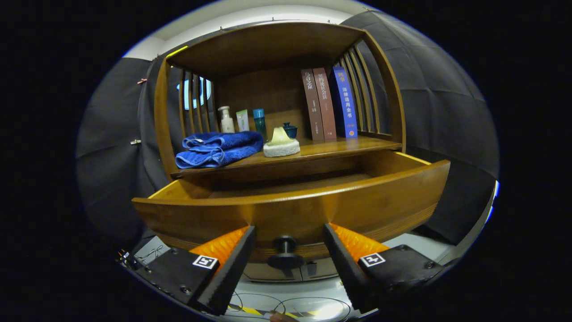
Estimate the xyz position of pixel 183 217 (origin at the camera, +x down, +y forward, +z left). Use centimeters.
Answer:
(7.1, 13.4, 12.8)

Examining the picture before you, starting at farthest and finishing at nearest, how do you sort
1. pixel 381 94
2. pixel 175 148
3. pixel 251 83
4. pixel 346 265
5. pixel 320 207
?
pixel 175 148
pixel 381 94
pixel 251 83
pixel 320 207
pixel 346 265

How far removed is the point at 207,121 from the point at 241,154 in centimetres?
30.0

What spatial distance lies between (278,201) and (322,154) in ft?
0.51

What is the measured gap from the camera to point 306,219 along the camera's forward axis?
5.19 inches

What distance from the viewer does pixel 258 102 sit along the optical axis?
0.54 metres

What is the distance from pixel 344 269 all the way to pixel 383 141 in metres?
0.32

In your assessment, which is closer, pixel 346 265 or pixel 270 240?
pixel 346 265

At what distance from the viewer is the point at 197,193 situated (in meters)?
0.33

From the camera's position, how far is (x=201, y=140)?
308 mm

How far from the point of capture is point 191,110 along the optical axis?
0.34 metres

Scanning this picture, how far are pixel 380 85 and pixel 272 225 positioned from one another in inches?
38.33

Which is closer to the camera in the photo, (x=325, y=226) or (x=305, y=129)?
(x=325, y=226)

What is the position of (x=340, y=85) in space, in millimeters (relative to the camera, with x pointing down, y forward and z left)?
(-276, 348, -151)

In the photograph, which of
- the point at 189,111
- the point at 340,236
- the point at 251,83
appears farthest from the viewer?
the point at 251,83

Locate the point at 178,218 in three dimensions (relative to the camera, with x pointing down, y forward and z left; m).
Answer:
(0.074, 0.134, 0.140)

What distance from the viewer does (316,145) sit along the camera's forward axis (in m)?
0.35

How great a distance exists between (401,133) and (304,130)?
0.40m

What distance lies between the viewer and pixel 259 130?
1.606 feet

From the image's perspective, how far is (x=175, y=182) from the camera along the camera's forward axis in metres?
0.25

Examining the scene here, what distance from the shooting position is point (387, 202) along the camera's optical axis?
0.13m

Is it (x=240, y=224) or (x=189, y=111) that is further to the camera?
(x=189, y=111)

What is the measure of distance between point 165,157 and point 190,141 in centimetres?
7.9
